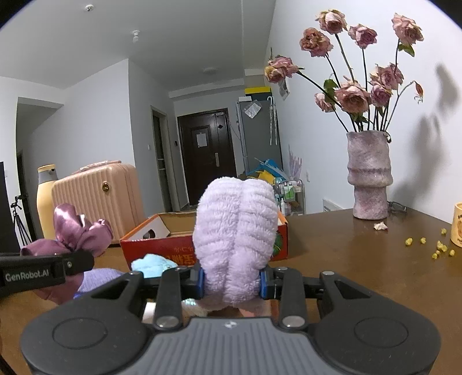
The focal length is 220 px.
On the horizontal interval spanning the centers of the fluffy lilac headband located at column 234, row 231 and the light blue plush located at column 152, row 263, which end, right or left, is the fluffy lilac headband located at column 234, row 231 at?
a. left
b. right

b

Moving straight at a fixed speed, which of the light blue plush located at column 152, row 263 or the fluffy lilac headband located at column 234, row 231 would take the camera fewer seconds to touch?
a. the fluffy lilac headband
b. the light blue plush

a

If a curtain were drawn across the photo starting from the left edge, would the light blue plush located at column 152, row 263 be hidden before the centre is?
a. yes
b. no

a

